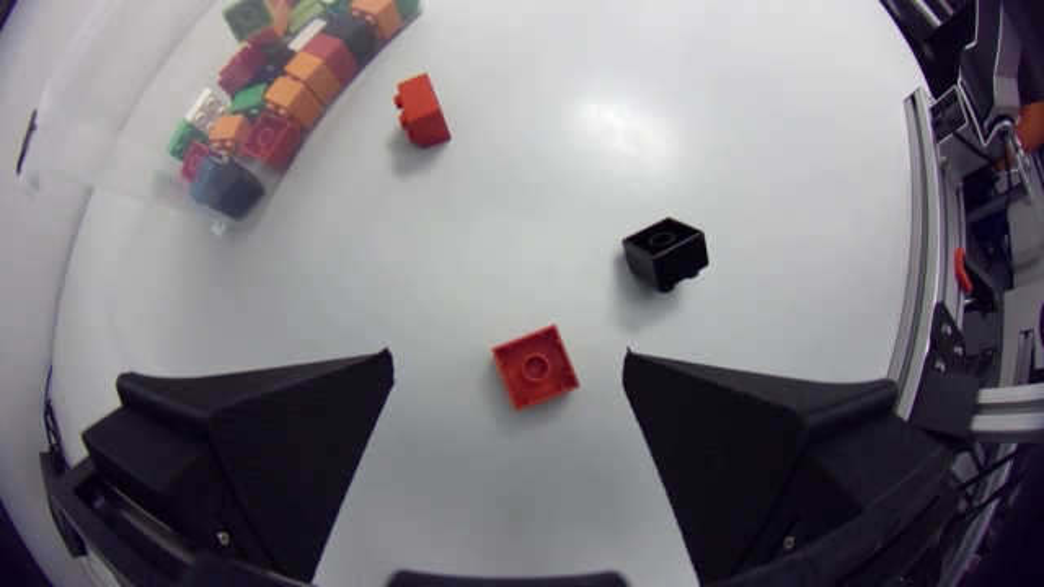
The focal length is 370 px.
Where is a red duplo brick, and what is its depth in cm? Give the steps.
Location: (534, 366)
Opposite edges: (504, 380), (566, 356)
Size in the image = sqrt((566 - 504)^2 + (380 - 356)^2) = 66 px
Physical size: about 3.2 cm
Distance from the camera = focal length * physical size / size in the image = 370 * 3.2 / 66 = 17.9 cm
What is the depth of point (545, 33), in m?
0.229
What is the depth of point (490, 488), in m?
0.173
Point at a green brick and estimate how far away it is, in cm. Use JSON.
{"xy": [248, 15], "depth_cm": 11.9}
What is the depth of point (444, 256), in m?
0.200
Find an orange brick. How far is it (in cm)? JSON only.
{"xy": [305, 70], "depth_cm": 18.6}
